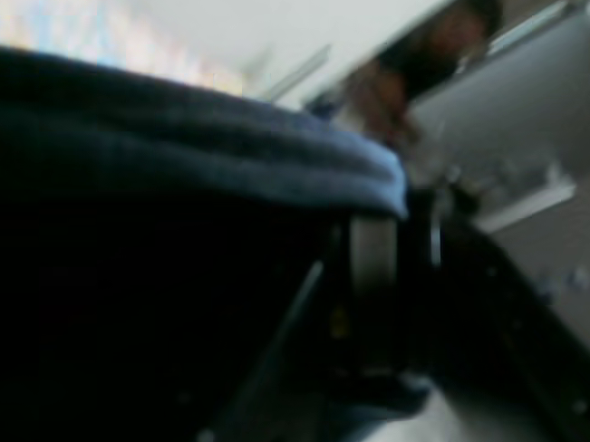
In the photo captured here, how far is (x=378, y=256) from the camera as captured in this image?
9.4 centimetres

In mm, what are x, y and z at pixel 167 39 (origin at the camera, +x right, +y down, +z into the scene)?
(-156, -231, 677)

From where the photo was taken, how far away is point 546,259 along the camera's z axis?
5.543ft

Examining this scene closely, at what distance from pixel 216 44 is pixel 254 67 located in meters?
0.057

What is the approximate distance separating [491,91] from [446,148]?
159 mm

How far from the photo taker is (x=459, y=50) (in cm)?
139.1

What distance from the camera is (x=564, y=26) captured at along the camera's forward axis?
2.696 feet

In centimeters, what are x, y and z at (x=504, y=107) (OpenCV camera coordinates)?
(42.9, -23.4, 96.1)

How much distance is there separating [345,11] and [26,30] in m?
0.357

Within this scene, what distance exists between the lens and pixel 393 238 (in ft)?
0.308

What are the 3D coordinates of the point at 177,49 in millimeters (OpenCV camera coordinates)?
(-147, -223, 688)

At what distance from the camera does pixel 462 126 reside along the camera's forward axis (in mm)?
994

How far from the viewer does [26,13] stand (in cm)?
51.0

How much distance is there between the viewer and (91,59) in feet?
1.800

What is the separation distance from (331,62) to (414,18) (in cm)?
12.9

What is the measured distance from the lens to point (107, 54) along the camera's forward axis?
22.62 inches
